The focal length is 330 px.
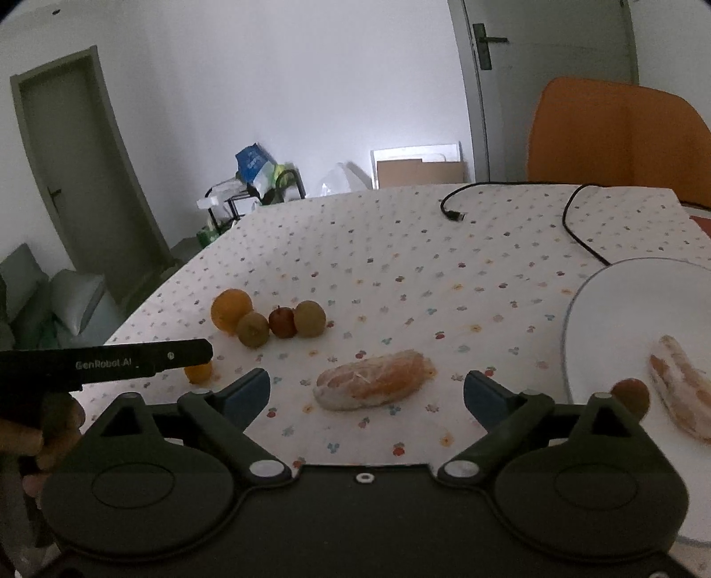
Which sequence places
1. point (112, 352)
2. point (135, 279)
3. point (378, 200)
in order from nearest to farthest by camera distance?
point (112, 352)
point (378, 200)
point (135, 279)

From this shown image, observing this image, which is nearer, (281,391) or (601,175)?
(281,391)

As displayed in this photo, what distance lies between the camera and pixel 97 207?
1813 millimetres

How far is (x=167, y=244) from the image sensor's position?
95.11 inches

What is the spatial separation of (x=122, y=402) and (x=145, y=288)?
8.433ft

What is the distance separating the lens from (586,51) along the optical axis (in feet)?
3.01

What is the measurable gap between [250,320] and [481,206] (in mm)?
286

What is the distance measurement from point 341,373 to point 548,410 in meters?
0.14

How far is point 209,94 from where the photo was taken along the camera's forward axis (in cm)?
162.0

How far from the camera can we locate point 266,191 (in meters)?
1.74

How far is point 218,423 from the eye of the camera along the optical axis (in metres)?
0.07

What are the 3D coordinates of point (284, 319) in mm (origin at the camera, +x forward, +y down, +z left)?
(252, 18, 64)

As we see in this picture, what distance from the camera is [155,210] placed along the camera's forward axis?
231.9cm

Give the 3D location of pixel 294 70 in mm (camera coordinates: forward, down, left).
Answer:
(1425, -1185, 375)

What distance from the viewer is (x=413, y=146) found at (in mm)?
1533

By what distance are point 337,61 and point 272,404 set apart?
1.68 meters

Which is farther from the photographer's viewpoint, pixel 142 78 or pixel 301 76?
pixel 142 78
